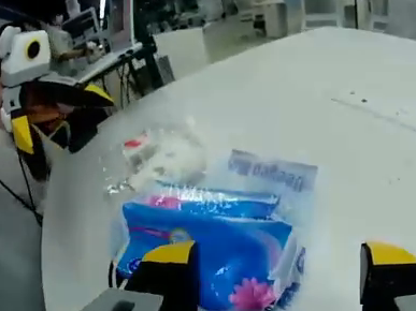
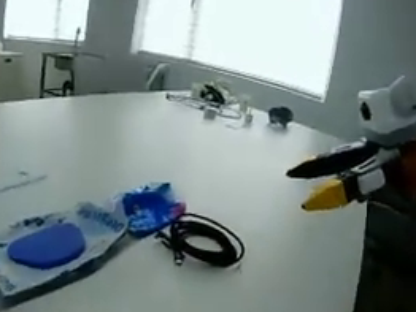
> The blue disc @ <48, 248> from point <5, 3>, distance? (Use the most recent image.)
4773 millimetres
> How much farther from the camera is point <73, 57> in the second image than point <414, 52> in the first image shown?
2522 millimetres
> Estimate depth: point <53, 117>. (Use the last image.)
965 millimetres
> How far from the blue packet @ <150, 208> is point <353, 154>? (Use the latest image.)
331 millimetres
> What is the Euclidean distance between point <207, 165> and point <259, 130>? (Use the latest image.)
641 millimetres
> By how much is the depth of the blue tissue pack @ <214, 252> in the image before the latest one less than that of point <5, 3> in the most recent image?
3552 millimetres
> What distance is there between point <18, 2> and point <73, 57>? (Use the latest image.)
1817 millimetres
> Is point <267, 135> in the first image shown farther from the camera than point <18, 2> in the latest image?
no
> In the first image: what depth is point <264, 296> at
133 millimetres
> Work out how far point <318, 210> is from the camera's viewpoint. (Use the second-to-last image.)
198 millimetres
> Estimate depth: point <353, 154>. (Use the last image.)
402 millimetres
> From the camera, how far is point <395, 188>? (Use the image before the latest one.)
174 millimetres
